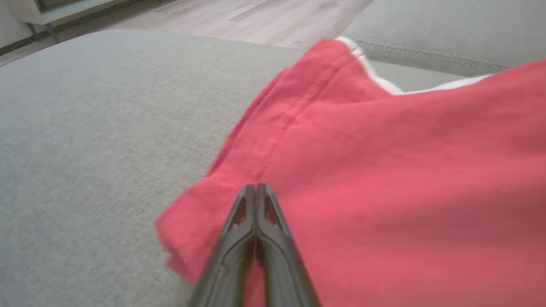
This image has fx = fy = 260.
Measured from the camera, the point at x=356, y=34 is 44.3 centimetres away.
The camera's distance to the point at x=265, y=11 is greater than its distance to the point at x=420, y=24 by 131.7 centimetres.
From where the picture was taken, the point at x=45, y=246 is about 11.9 centimetres away.
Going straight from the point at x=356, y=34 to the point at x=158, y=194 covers 42.4 centimetres.
